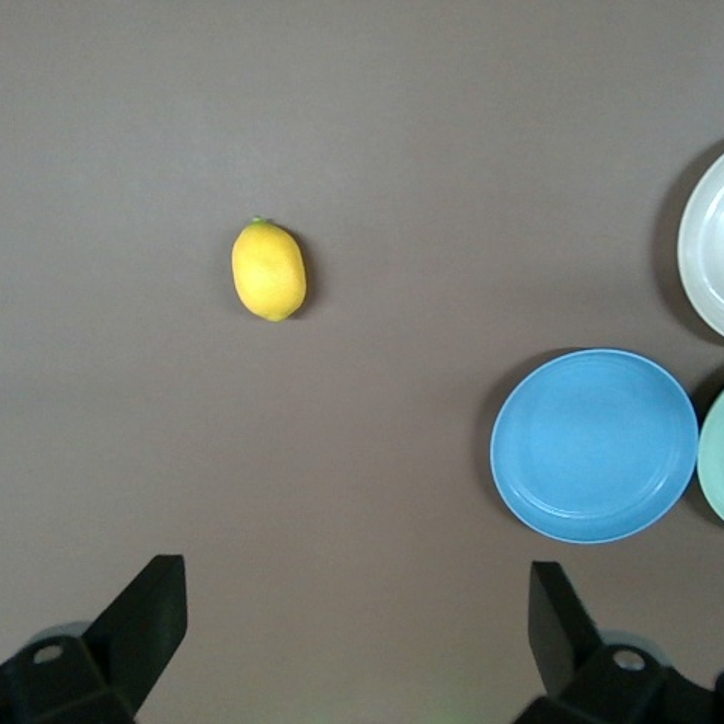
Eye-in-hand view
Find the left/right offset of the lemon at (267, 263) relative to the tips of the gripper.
9.9 centimeters to the left.
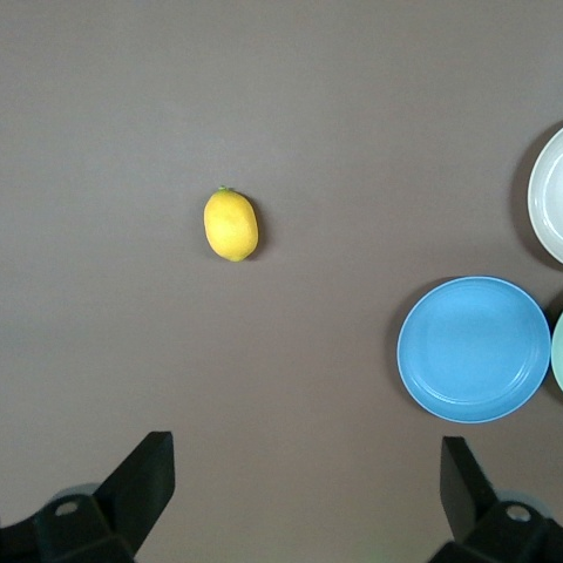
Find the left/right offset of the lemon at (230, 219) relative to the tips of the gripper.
11.5 centimeters to the left.
